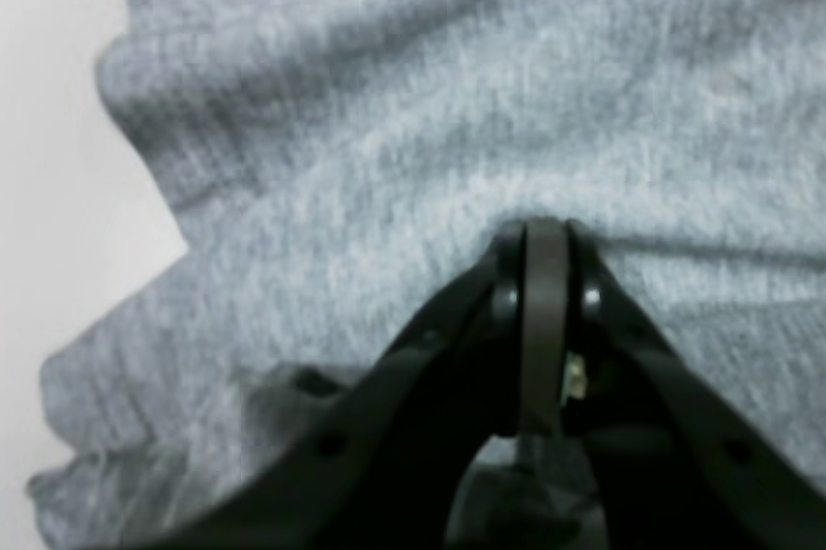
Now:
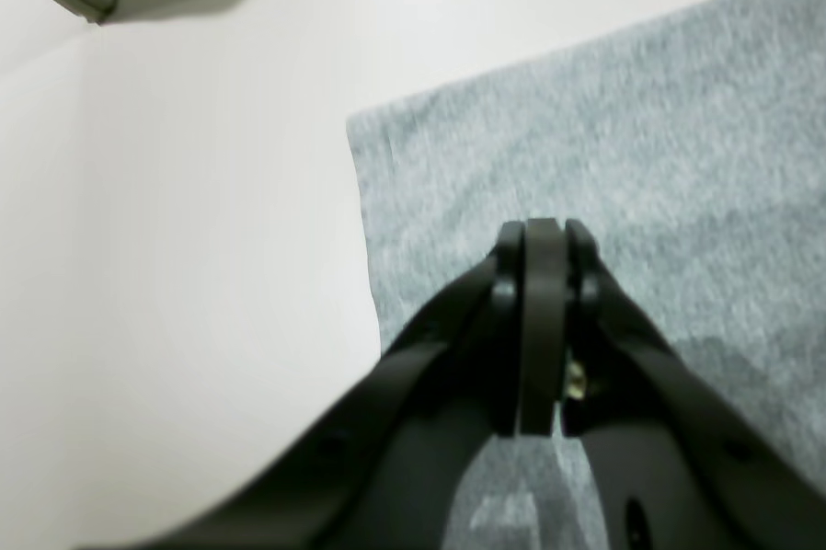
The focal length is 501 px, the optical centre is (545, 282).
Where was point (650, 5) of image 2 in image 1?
out of view
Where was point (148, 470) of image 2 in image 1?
out of view
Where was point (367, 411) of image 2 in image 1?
on the gripper
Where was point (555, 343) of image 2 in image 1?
on the gripper
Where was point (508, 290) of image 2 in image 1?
on the gripper
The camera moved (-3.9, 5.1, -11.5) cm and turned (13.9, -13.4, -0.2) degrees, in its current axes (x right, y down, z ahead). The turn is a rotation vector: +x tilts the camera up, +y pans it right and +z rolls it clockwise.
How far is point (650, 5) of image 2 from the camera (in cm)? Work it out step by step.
Same point in image 1: out of view, so can't triangulate
Estimated depth ≈ 21.3 cm
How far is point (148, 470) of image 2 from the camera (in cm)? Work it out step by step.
Same point in image 1: out of view, so can't triangulate
Estimated depth ≈ 23.7 cm
